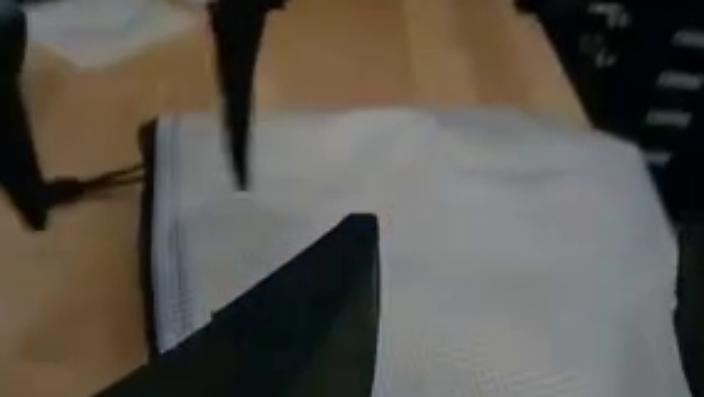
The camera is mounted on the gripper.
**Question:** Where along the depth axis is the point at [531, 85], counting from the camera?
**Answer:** About 0.575 metres.

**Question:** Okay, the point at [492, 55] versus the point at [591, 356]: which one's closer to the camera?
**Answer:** The point at [591, 356].

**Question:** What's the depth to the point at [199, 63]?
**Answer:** About 0.535 metres.

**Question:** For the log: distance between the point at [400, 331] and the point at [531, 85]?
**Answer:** About 0.287 metres.

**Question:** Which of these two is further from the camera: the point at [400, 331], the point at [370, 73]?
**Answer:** The point at [370, 73].

